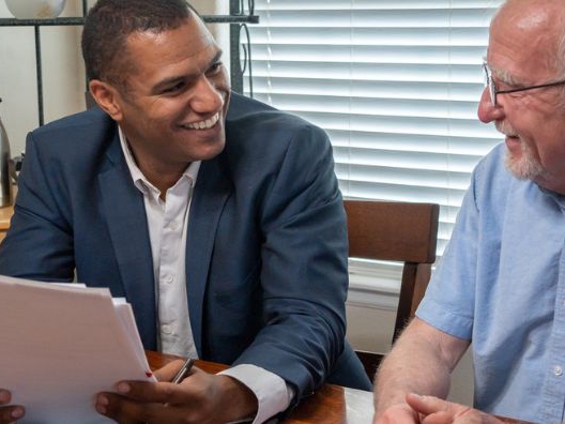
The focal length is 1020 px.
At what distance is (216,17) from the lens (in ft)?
8.32

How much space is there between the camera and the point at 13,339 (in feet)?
3.91

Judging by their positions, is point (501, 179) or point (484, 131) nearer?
point (501, 179)

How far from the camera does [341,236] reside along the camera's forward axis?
1740mm

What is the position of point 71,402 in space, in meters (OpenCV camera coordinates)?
(-0.27, 0.24, 1.29)

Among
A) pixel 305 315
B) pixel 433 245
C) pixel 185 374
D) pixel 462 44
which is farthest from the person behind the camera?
pixel 462 44

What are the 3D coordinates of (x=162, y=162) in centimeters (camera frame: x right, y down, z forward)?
(-21, -9, 178)

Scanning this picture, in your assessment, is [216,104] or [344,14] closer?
[216,104]

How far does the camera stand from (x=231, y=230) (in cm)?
173

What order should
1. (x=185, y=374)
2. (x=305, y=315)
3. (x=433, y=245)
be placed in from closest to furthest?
1. (x=185, y=374)
2. (x=305, y=315)
3. (x=433, y=245)

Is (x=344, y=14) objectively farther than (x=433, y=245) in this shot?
Yes

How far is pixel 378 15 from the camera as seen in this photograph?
2710 mm

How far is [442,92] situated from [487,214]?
3.98 feet

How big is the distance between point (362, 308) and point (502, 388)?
4.49 ft

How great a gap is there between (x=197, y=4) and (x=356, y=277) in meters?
0.90

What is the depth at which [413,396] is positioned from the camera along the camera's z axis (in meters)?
1.28

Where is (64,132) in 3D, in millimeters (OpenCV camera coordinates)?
(-400, -146, 1854)

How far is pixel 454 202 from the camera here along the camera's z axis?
275 cm

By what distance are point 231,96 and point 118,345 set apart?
84cm

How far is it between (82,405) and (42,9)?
1.49m

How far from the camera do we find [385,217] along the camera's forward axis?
1.96 meters

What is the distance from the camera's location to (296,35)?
9.32 feet

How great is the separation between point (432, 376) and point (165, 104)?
63cm
